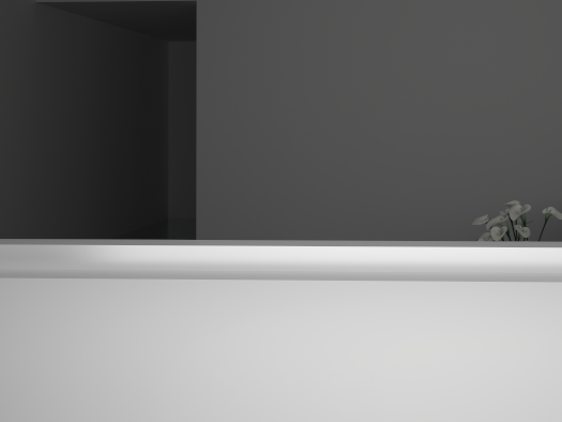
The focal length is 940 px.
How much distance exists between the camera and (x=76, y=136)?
926 centimetres

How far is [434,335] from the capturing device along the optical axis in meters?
2.56

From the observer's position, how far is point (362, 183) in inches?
312

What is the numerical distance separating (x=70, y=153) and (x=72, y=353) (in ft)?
21.7

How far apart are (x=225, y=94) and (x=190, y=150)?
4266 mm

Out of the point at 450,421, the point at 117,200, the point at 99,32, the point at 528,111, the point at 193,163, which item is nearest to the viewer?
the point at 450,421

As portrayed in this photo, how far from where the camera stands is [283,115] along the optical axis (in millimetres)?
7982

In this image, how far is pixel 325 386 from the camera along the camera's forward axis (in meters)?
2.62

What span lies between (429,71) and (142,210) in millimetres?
4724

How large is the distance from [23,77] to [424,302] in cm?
622

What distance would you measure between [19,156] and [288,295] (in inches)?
233

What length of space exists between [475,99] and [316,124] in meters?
1.36

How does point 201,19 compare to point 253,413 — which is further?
point 201,19

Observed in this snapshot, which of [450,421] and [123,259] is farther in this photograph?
[450,421]

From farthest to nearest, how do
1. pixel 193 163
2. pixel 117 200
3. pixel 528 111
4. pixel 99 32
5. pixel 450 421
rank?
pixel 193 163 > pixel 117 200 > pixel 99 32 > pixel 528 111 > pixel 450 421

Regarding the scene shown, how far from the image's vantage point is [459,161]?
25.5 feet

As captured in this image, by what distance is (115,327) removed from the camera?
270cm

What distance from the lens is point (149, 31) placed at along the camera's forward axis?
1083 cm

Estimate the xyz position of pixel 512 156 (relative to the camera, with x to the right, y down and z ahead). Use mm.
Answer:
(1918, -440, 7697)

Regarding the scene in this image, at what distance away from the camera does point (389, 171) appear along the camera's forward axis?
310 inches

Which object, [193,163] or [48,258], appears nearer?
[48,258]

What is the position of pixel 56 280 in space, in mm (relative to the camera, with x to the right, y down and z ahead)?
(-613, 184, 2717)

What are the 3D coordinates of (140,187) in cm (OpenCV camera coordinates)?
(-162, -28, 1124)
